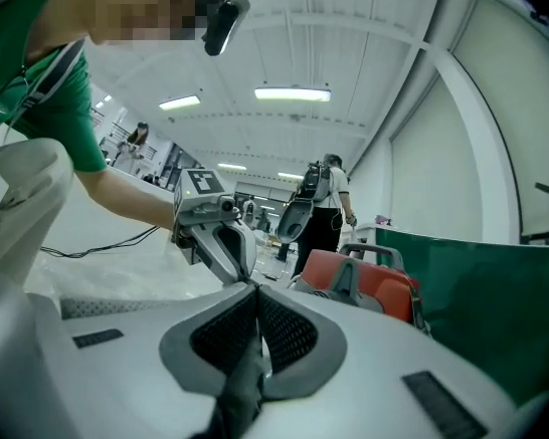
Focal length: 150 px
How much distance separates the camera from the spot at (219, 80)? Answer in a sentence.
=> I'd estimate 2.06 m.
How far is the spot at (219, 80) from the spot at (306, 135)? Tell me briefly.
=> Somewhere around 2.25 m.
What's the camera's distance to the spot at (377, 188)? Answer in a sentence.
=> I'd estimate 2.37 m.
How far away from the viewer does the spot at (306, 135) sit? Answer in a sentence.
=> It's 3.33 m away.
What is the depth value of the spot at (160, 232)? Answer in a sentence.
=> It's about 1.16 m away.
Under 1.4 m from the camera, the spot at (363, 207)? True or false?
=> false
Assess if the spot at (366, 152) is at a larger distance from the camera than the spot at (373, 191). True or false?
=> true
